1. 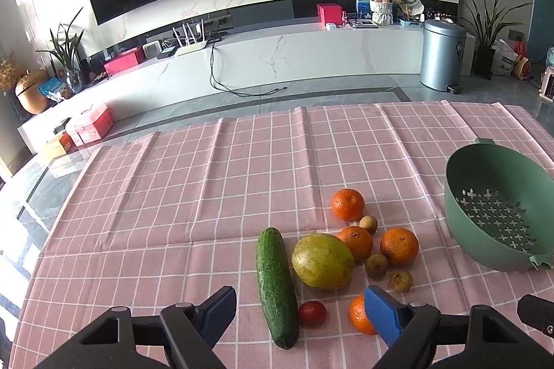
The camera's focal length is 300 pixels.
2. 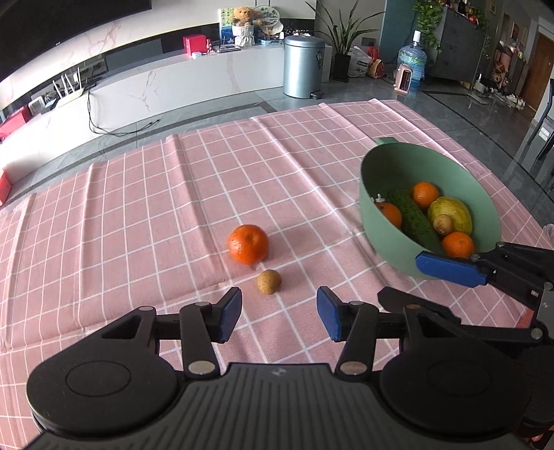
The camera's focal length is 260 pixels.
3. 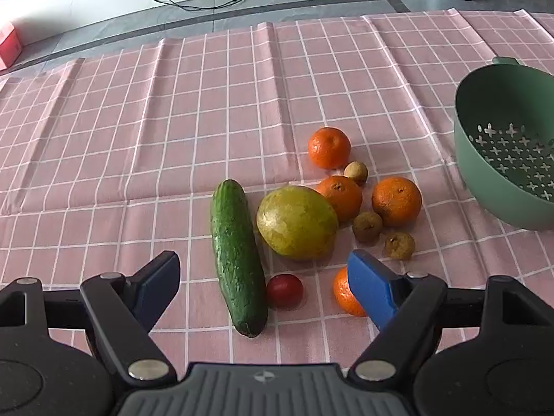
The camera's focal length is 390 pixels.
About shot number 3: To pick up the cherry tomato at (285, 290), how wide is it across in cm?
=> About 3.1 cm, judging by the image.
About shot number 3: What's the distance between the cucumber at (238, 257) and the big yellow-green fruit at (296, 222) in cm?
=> approx 5.5 cm
